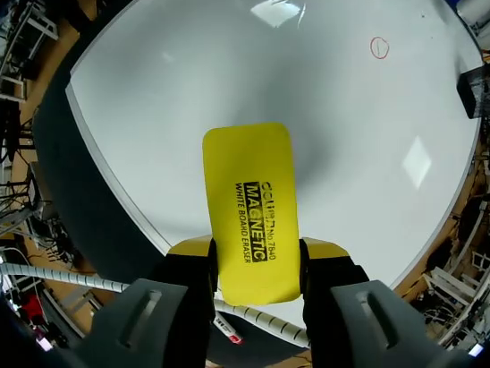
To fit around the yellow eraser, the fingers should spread 4.5 centimetres.
